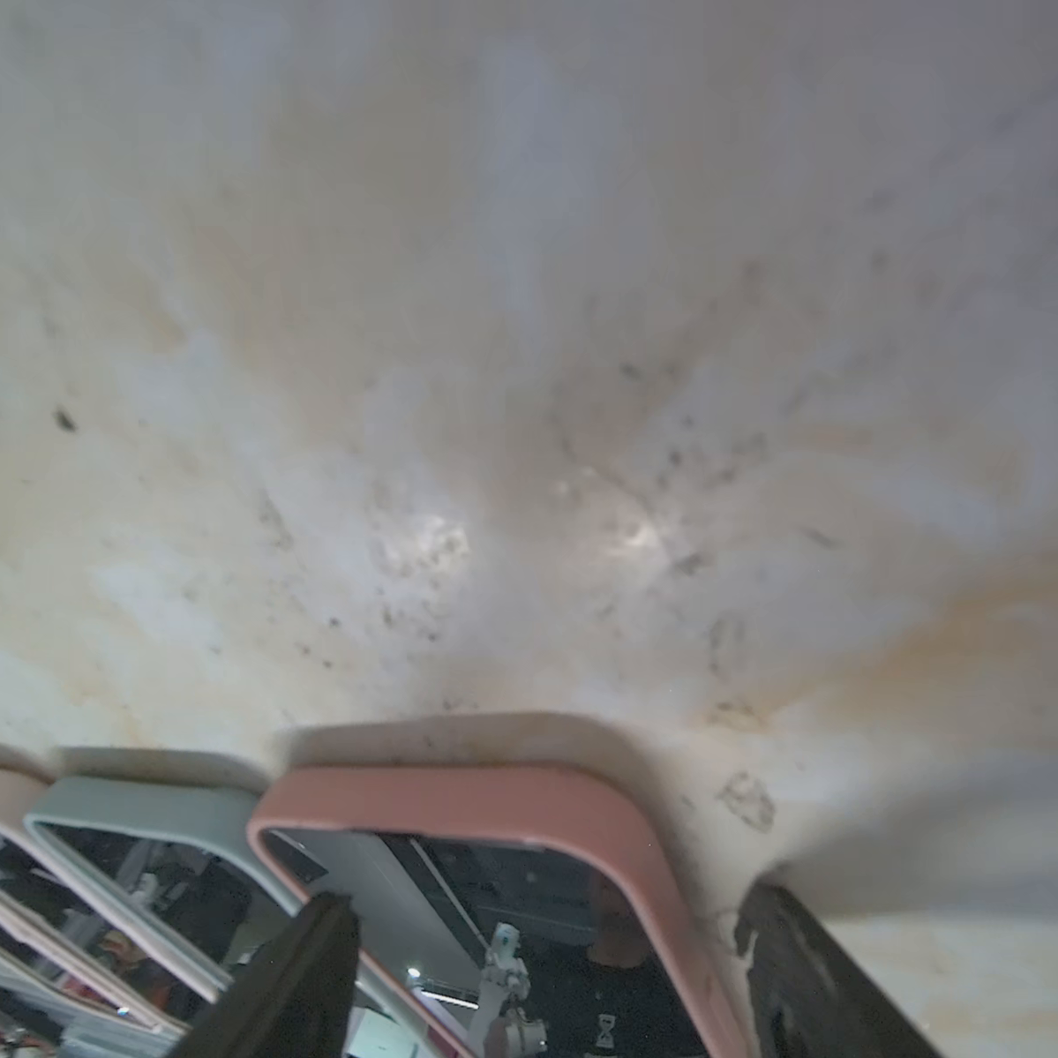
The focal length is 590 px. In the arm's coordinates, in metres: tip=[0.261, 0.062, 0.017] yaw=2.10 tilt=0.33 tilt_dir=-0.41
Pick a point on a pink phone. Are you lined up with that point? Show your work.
Pink phone: pixel (450, 796)
Where the gripper would land: (556, 897)
Error right in the picture ≈ -0.017 m
Error up in the picture ≈ 0.016 m
Picture right, in the arm's axes = (cos(yaw), sin(yaw)) = (cos(2.10), sin(2.10)) = (-0.505, 0.863)
Picture up, in the arm's axes = (-sin(yaw), cos(yaw)) = (-0.863, -0.505)
Move = error right × picture right + error up × picture up = -0.017 × (-0.505, 0.863) + 0.016 × (-0.863, -0.505) = (-0.005, -0.023) m
New position = tip + move = (0.261, 0.062) + (-0.005, -0.023) = (0.256, 0.039) m
Distance to move = √((-0.005)² + (-0.023)²) = 0.024 m
Lined up (within 0.02 m)? 0.024 ≥ 0.02, so no
